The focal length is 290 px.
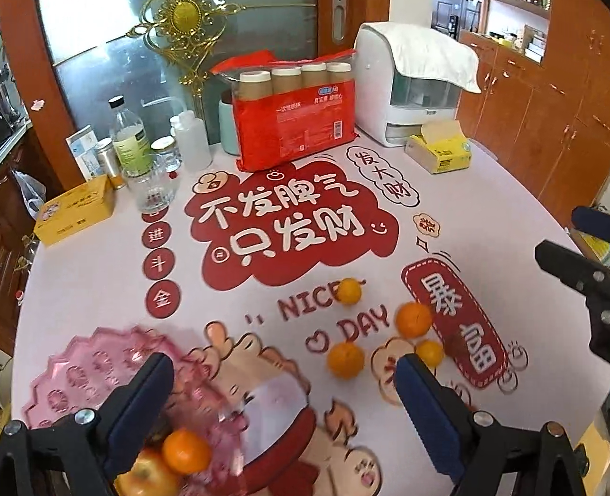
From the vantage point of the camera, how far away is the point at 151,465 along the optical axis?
0.18 m

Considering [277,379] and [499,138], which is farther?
[499,138]

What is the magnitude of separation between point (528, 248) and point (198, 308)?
600mm

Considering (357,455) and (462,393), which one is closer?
(357,455)

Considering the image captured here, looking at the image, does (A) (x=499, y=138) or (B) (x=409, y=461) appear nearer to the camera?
(B) (x=409, y=461)

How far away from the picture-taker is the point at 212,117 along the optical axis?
2.014 ft

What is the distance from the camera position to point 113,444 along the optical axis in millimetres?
52

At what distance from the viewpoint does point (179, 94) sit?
56.2cm

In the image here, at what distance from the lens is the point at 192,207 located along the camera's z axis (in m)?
0.49

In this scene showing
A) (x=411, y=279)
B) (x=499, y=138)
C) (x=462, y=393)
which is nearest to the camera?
(x=462, y=393)

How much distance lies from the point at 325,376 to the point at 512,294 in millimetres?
337

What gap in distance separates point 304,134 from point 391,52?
0.821 feet

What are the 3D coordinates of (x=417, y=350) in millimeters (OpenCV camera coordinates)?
(135, 118, 312)

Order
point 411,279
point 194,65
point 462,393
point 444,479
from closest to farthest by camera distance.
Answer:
point 444,479 → point 462,393 → point 411,279 → point 194,65

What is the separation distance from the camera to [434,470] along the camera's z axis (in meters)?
0.23

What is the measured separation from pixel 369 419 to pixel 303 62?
59.1 cm

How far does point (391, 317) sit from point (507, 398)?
0.21 meters

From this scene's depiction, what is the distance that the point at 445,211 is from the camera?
505mm

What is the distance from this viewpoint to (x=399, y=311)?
1.114 ft

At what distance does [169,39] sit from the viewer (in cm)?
45.5

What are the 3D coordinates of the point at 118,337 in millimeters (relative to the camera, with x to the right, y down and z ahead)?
(-200, 93, 257)

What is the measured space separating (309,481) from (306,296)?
228 millimetres

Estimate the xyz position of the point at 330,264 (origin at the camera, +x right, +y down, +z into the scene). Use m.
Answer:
(0.037, 0.023, 0.412)
